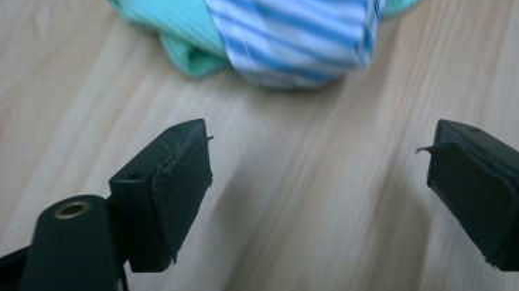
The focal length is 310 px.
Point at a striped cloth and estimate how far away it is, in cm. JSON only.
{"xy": [297, 19], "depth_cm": 10.4}
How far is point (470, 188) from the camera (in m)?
0.080
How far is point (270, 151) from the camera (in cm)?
11.8
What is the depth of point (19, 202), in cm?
11.1
